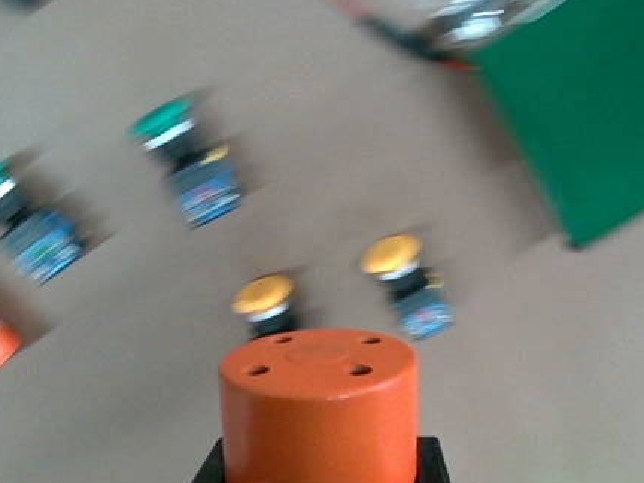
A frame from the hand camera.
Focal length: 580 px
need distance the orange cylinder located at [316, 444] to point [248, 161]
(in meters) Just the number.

0.318

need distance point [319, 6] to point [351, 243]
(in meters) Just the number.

0.168

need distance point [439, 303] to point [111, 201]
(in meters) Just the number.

0.248

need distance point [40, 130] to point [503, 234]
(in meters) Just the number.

0.337

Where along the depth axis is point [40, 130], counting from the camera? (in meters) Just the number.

0.398

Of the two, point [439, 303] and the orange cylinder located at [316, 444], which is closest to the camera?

orange cylinder located at [316, 444]

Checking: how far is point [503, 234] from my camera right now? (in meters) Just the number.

0.441

